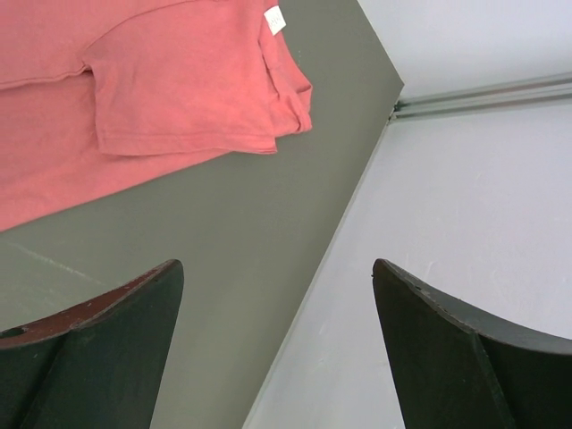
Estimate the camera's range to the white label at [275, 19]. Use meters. 0.44
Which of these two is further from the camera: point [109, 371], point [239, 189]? point [239, 189]
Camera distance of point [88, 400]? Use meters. 0.07
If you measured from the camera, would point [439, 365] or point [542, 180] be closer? point [439, 365]
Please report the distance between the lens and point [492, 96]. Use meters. 0.55
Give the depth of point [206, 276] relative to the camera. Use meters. 0.41
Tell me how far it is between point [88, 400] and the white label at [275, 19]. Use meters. 0.46
